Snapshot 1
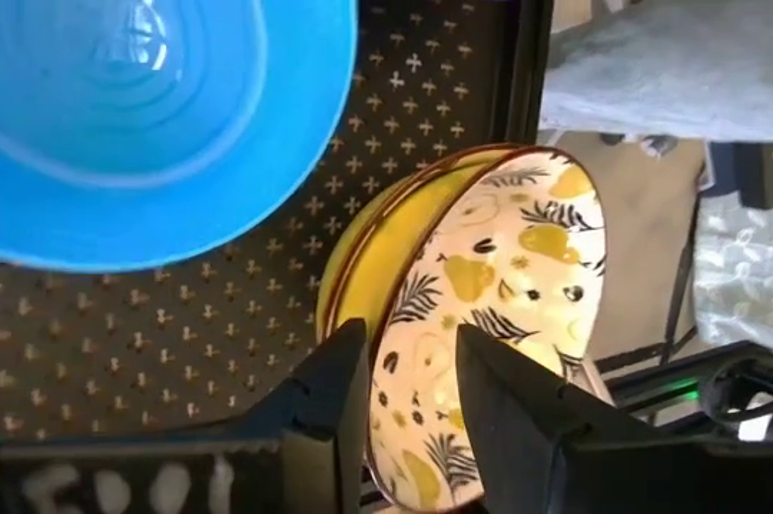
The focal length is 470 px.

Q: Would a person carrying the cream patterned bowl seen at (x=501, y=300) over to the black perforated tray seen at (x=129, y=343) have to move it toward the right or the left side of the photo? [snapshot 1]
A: Left
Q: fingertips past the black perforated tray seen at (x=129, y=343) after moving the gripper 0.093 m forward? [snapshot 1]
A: Yes
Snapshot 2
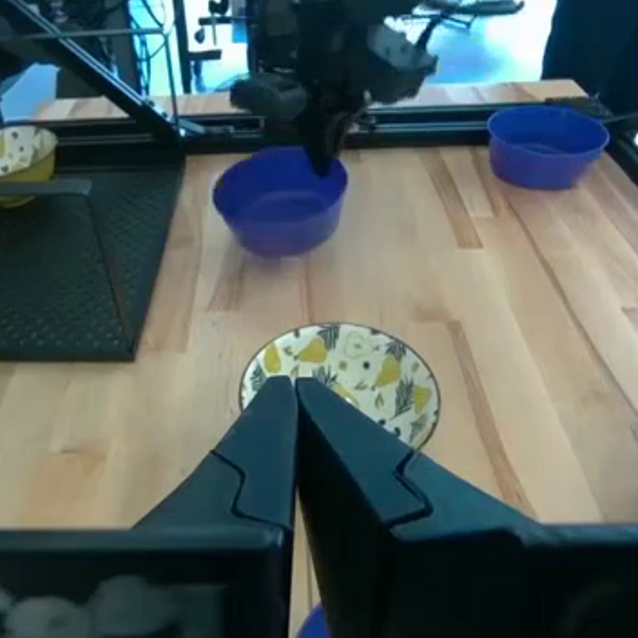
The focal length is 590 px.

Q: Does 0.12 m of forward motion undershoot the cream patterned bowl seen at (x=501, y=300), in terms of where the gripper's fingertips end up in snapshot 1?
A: No
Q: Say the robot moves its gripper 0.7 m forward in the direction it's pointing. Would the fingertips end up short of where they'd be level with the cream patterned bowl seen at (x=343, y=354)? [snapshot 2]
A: No
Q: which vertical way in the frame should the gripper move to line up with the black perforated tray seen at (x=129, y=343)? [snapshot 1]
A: Down
